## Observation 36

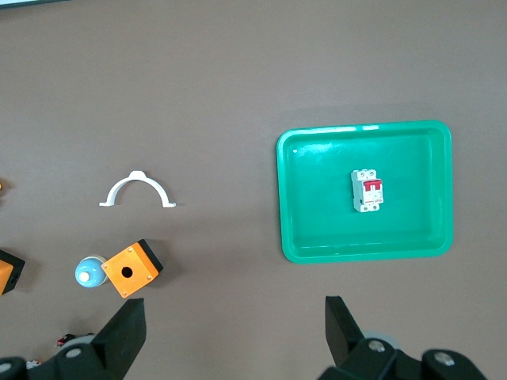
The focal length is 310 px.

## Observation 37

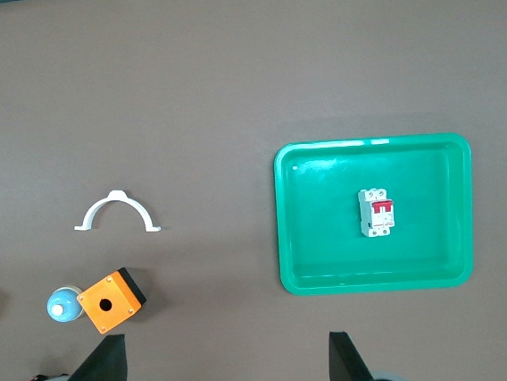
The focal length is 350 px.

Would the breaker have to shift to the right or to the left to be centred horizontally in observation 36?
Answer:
left
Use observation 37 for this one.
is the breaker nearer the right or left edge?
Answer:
right
